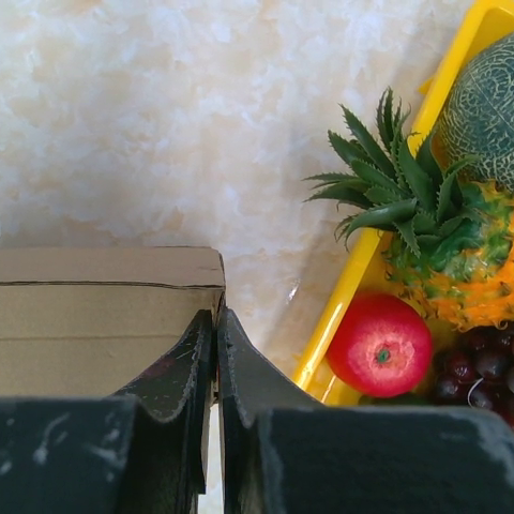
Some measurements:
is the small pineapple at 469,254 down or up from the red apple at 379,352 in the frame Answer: up
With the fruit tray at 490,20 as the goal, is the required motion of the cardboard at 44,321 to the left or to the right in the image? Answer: right
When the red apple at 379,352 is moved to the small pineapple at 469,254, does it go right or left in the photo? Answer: right
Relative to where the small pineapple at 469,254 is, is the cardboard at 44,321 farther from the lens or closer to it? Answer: closer
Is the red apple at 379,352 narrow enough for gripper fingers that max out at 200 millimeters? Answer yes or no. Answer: Yes
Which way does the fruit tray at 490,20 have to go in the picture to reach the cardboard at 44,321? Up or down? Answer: down
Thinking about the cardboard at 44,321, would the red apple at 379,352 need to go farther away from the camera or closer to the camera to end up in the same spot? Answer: closer
